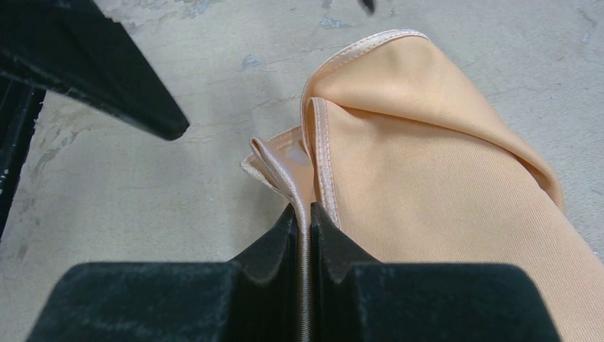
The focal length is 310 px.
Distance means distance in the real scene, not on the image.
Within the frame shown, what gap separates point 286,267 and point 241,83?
173mm

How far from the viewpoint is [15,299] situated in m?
0.168

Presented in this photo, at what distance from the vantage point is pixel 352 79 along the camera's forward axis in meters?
0.162

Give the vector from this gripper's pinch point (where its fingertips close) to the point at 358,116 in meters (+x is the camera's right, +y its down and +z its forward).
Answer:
(0.028, -0.047, 0.014)

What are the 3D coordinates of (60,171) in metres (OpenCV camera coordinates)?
(-0.172, -0.003, 0.213)

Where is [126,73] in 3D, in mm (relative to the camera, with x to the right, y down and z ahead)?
(-74, -42, 124)

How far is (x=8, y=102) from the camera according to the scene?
255mm

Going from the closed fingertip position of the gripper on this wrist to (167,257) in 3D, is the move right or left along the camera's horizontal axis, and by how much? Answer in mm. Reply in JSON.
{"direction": "left", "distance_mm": 73}

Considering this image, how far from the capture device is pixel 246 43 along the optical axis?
0.801ft

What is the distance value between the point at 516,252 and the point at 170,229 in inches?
6.49

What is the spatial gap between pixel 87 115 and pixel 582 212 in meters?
0.316

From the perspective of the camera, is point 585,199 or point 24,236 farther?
point 24,236

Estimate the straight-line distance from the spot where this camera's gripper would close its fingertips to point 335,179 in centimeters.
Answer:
2.0

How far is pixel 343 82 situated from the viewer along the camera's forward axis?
0.163 metres

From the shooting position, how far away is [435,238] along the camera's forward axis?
0.131 metres

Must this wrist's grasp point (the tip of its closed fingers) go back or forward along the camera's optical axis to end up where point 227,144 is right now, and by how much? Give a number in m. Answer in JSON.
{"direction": "forward", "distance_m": 0.044}

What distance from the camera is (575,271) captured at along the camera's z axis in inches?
4.35

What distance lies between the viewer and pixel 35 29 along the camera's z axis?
3.90 inches

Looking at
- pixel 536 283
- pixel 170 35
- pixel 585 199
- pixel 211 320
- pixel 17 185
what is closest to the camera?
pixel 211 320

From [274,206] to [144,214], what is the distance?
0.079 metres

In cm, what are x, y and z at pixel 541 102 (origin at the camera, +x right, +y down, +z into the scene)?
(12.6, -4.0, 16.4)

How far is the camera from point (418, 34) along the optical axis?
0.160m

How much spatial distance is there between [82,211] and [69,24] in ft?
0.405

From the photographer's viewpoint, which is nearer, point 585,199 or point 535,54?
point 585,199

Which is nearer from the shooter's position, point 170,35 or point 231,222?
point 231,222

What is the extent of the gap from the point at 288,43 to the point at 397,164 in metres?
0.139

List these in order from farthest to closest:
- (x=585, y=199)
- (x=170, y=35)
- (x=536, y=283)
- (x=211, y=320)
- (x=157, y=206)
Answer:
(x=170, y=35) > (x=157, y=206) > (x=585, y=199) > (x=536, y=283) > (x=211, y=320)
